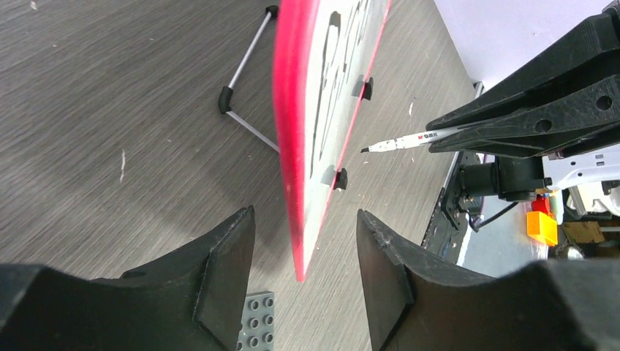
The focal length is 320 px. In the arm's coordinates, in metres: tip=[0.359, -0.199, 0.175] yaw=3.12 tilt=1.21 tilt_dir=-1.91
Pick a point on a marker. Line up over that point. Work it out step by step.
Marker: at (407, 142)
Spot straight below the gripper: (188, 230)
Gap right in the image: about 0.121 m
Gap up in the image: about 0.068 m
Image right, in the arm's axes = (cos(yaw), sin(yaw)) = (cos(3.12), sin(3.12)) = (-1.000, 0.022)
Image up, in the arm's axes = (-sin(yaw), cos(yaw)) = (-0.022, -1.000)
Move = gap right * image right + gap up * image up = 0.121 * (-1.000, 0.022) + 0.068 * (-0.022, -1.000) = (-0.122, -0.065) m
Goal = tip + move = (0.359, -0.199) + (-0.122, -0.065) = (0.237, -0.264) m
Distance to move = sqrt((-0.122)^2 + (-0.065)^2) = 0.138 m
Already lined up (within 0.02 m)? 0.138 >= 0.02, so no
